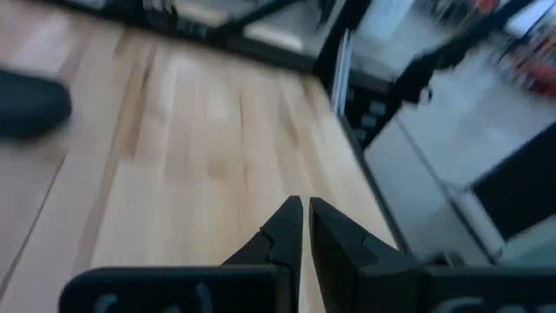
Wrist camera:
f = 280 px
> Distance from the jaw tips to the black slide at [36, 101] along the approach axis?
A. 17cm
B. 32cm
A. 17cm
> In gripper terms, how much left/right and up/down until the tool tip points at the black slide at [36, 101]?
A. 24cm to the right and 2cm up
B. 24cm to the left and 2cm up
B. 24cm to the left and 2cm up
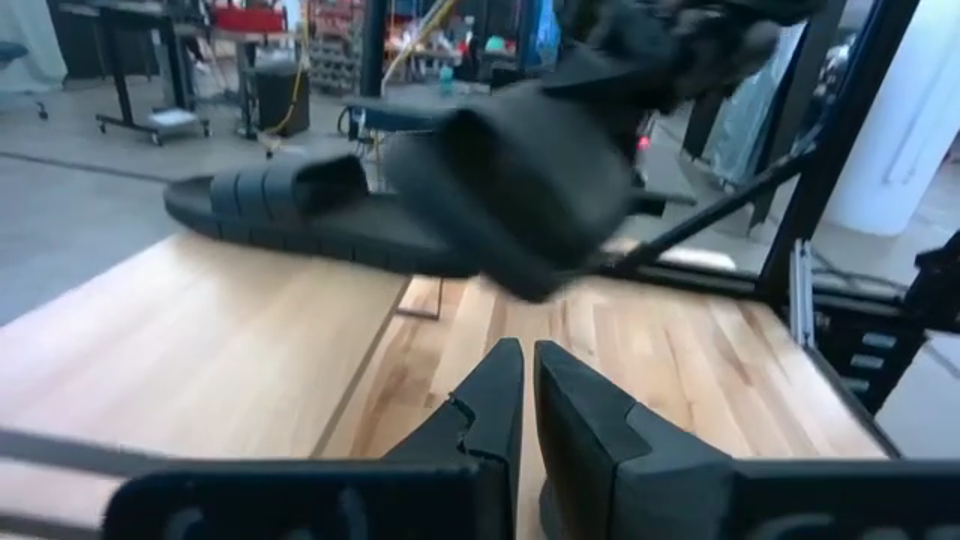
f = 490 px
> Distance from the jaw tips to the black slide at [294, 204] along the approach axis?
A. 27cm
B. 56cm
A. 27cm
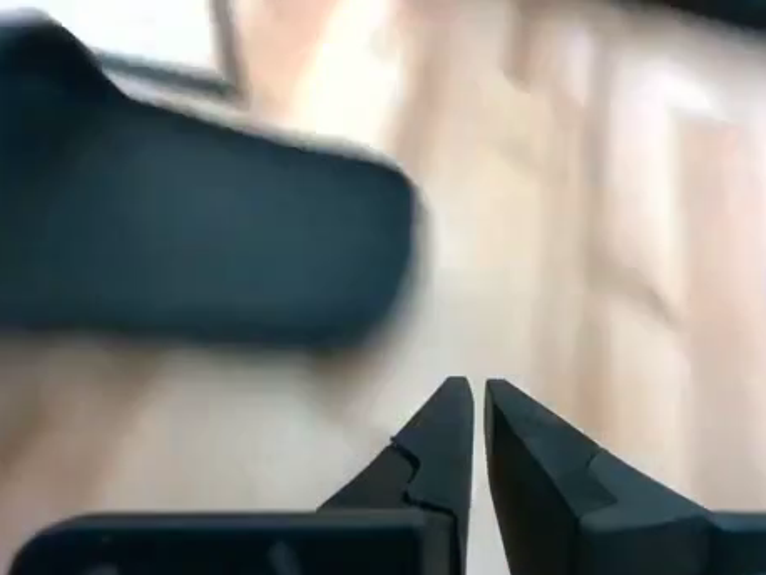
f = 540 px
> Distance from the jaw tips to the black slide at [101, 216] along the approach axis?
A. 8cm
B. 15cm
A. 8cm
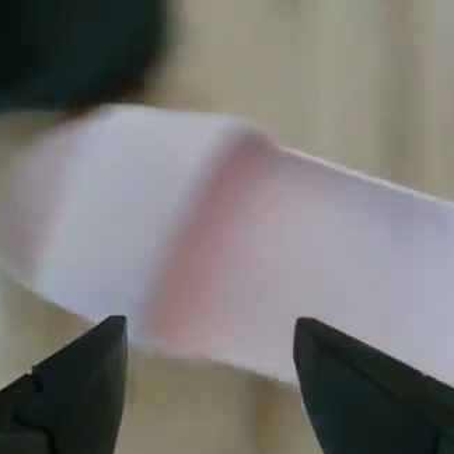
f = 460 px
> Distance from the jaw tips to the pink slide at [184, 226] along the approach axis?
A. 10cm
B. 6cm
A. 10cm
